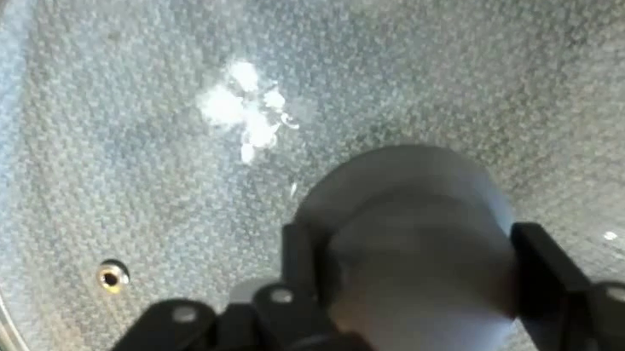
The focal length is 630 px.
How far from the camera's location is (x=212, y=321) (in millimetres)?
115

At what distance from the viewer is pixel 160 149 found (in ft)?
0.765

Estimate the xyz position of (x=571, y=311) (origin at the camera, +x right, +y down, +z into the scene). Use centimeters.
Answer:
(5.5, 2.9, 13.3)

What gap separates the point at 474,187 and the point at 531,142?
7.6 cm

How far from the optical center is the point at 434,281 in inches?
5.90

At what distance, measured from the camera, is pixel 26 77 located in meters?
0.225

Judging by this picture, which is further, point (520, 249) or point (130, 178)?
point (130, 178)

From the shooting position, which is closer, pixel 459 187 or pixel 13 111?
pixel 459 187

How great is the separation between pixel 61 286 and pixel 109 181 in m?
0.049

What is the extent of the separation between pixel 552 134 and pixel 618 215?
0.137 feet

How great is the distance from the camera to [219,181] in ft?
0.770

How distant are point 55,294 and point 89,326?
0.062 ft

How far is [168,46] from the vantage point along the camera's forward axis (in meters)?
0.221

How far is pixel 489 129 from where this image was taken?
0.231 metres

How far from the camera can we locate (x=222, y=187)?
9.26 inches

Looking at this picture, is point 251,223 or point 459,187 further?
point 251,223

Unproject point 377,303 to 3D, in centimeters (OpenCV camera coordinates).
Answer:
(1.6, 3.1, 15.0)

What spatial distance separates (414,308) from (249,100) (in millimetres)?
106

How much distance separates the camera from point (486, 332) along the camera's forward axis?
0.152 metres

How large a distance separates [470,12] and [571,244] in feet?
0.319

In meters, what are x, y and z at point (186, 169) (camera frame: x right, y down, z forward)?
(-0.048, -0.002, 0.235)
